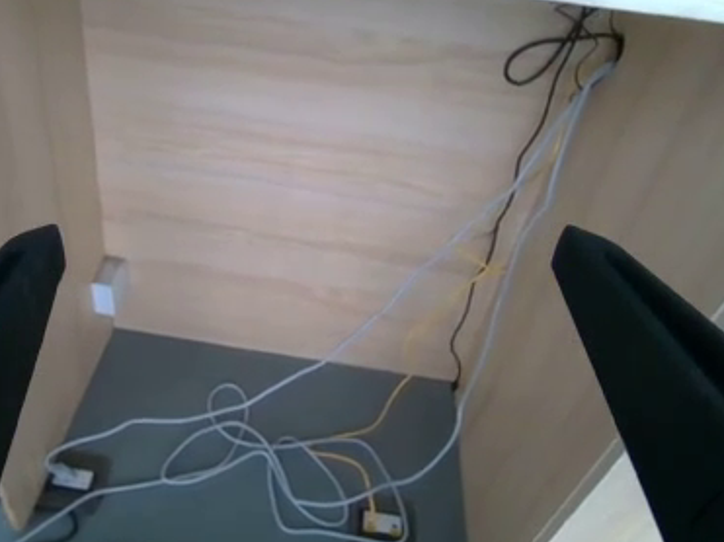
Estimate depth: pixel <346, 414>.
127.4 cm
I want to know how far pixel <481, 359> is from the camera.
122.6 cm
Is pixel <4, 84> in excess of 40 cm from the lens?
yep
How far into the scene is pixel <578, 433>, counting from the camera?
84.6 cm
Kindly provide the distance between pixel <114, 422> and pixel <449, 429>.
63.5 cm
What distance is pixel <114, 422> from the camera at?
117.7 cm
